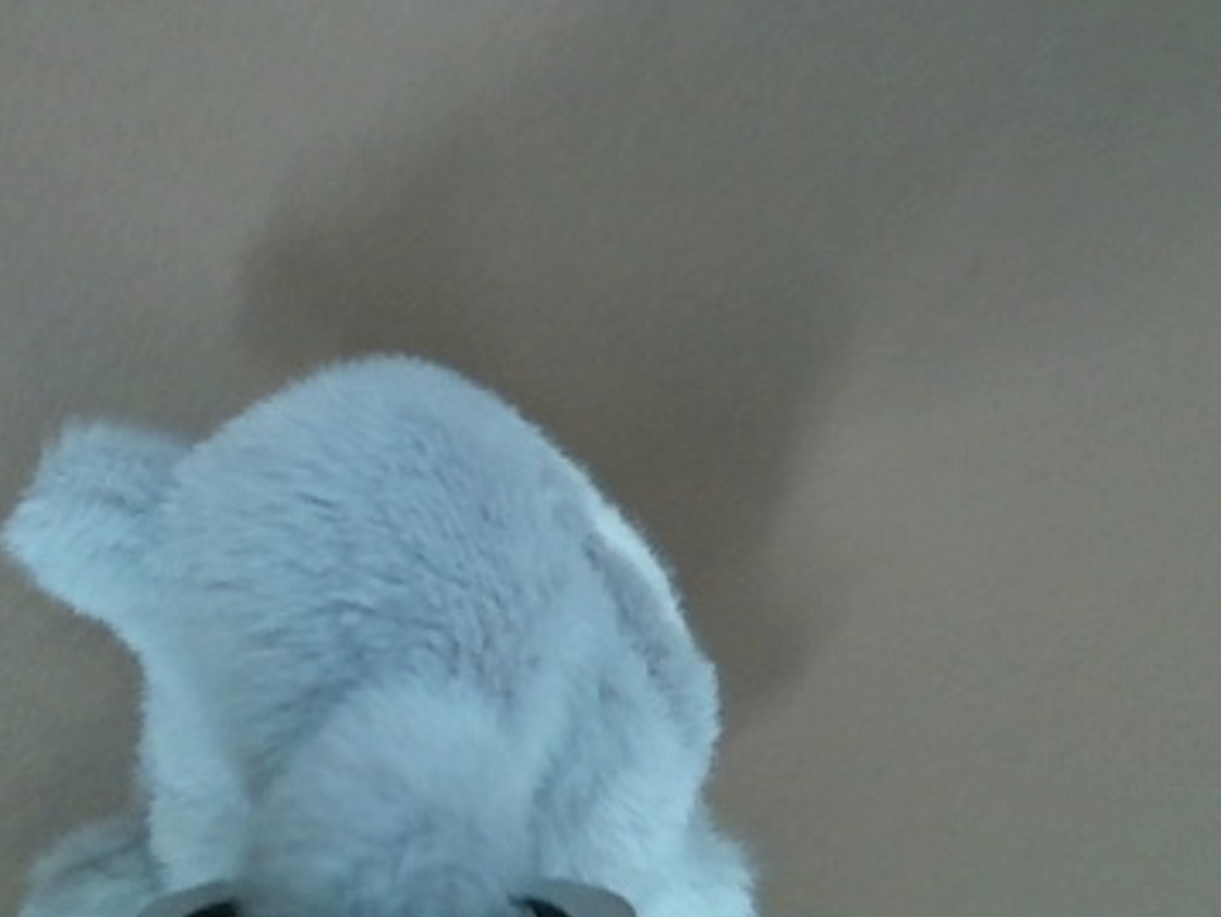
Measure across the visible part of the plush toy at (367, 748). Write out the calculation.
Actual span ≈ 7.5 cm
Edges: (142, 790), (714, 684)
Span in the image = √((714 - 142)² + (790 - 684)²) = 582 px
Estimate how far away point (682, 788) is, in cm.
16.4
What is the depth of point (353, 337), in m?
0.214
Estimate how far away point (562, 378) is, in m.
0.215
